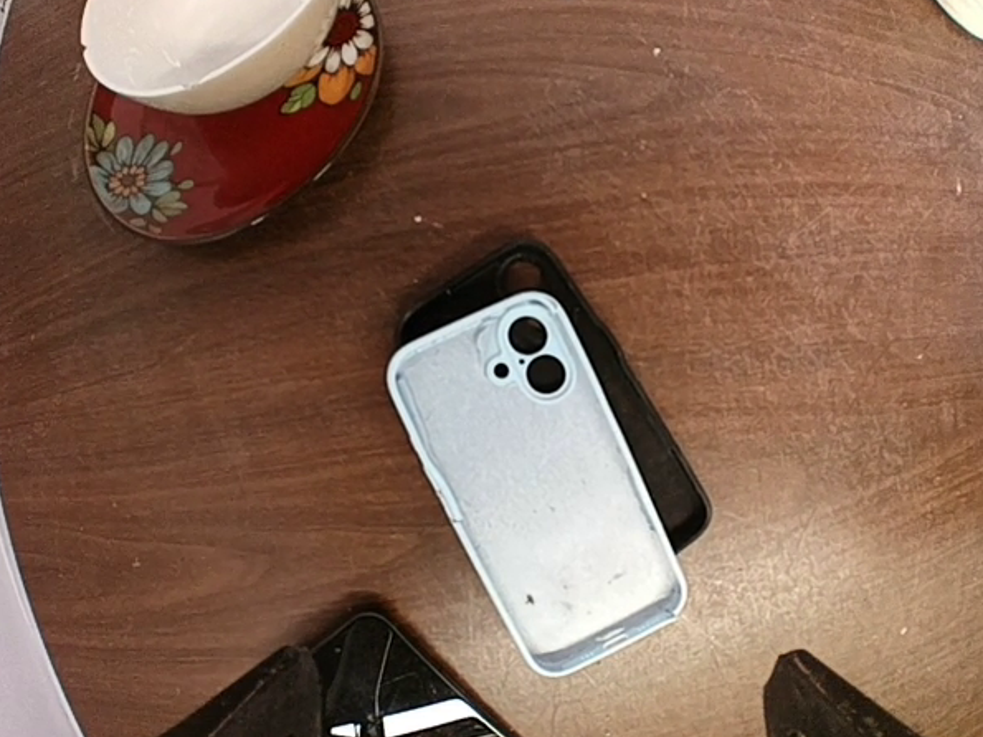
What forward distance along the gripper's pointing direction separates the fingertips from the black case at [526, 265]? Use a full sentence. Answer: Depth-wise, along the approach, the black case lies in front of the fingers by 17 cm.
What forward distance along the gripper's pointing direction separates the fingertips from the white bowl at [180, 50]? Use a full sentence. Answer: Depth-wise, along the approach, the white bowl at [180, 50] lies in front of the fingers by 17 cm.
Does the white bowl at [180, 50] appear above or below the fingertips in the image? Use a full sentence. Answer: The white bowl at [180, 50] appears above the fingertips in the image.
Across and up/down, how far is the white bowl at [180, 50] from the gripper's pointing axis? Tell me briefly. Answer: It's 17 cm to the left and 16 cm up.
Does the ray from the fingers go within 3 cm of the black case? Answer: Nope
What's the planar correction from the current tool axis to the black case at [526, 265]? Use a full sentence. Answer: Move the gripper 1 cm to the left and 4 cm up.
